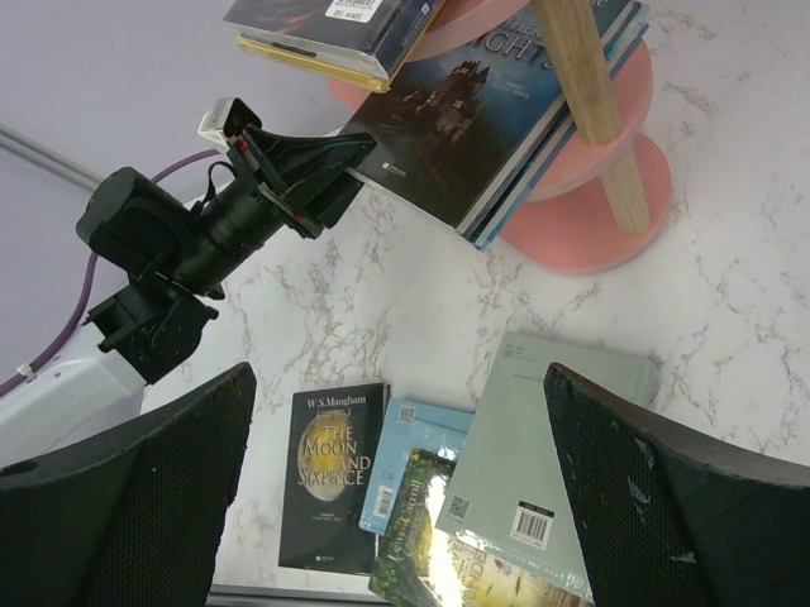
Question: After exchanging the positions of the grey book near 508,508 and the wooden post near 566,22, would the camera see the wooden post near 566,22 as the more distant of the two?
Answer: Yes

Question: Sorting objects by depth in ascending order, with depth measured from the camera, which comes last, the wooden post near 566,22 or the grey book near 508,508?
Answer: The grey book

